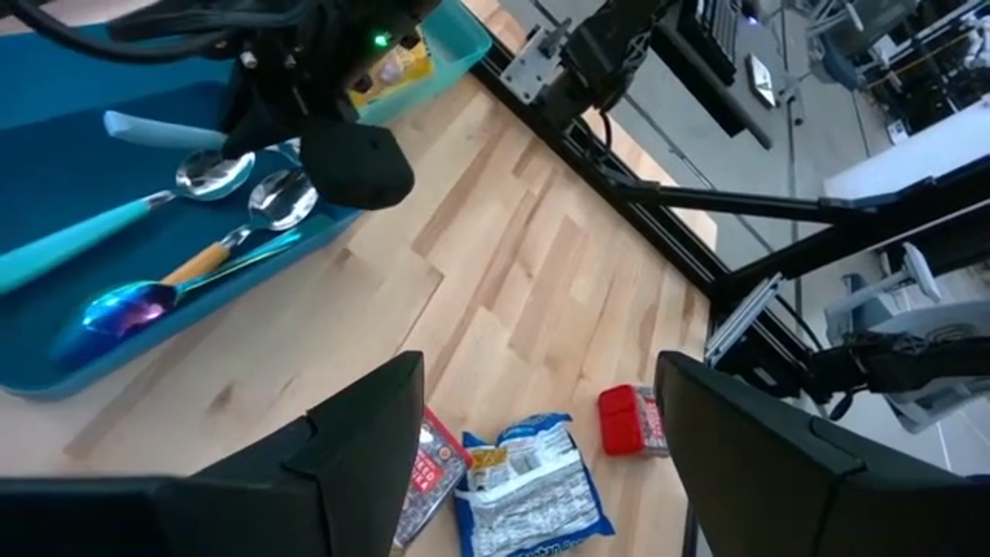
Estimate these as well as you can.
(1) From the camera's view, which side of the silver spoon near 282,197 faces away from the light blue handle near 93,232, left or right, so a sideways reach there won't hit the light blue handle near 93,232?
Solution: Right.
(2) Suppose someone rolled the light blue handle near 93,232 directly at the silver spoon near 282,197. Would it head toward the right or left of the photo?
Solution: Right.
